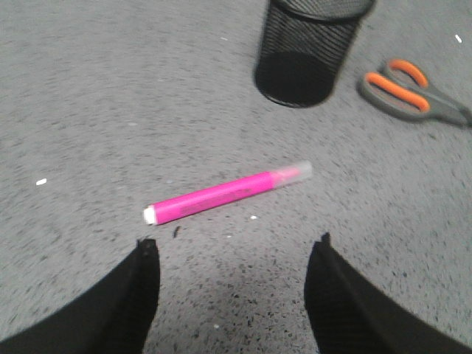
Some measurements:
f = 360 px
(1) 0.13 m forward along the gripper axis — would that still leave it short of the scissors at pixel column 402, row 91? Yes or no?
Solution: yes
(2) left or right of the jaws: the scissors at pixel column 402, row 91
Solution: right
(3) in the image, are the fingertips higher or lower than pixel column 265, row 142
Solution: lower
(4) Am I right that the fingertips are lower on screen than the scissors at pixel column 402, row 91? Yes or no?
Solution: yes
